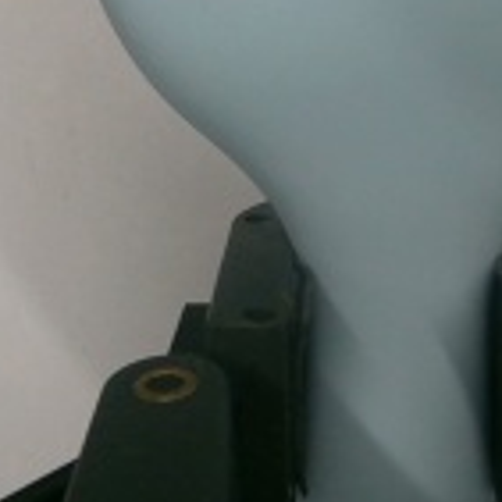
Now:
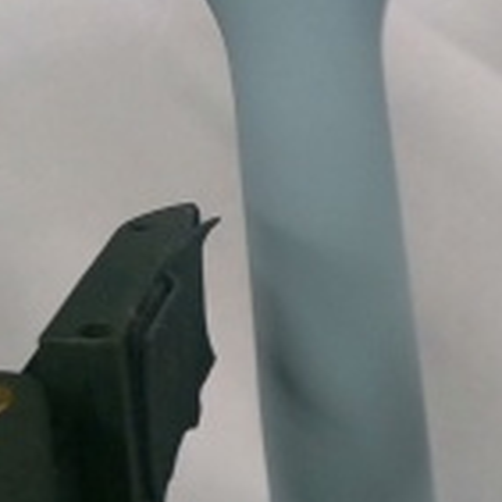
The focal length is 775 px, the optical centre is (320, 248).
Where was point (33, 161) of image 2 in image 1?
out of view
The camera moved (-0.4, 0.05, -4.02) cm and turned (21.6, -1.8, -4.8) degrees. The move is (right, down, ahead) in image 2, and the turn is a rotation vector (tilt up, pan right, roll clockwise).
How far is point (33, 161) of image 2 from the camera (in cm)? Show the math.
Match in image 1: out of view, so can't triangulate
Depth by eye ≈ 26.3 cm
